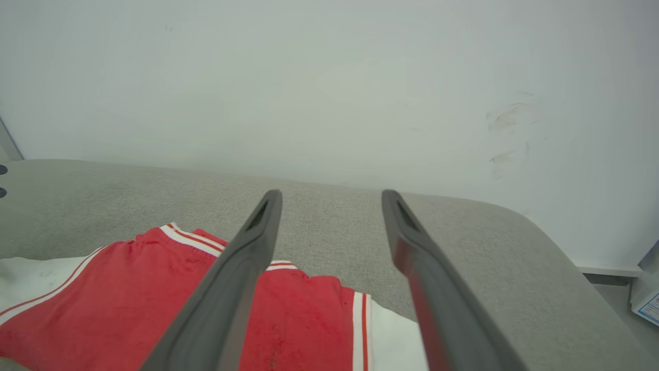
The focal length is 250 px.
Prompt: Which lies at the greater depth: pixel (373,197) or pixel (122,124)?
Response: pixel (122,124)

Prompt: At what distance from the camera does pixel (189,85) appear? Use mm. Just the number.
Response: 578

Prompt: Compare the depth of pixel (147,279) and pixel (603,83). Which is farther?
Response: pixel (603,83)

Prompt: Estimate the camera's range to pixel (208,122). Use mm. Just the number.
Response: 616

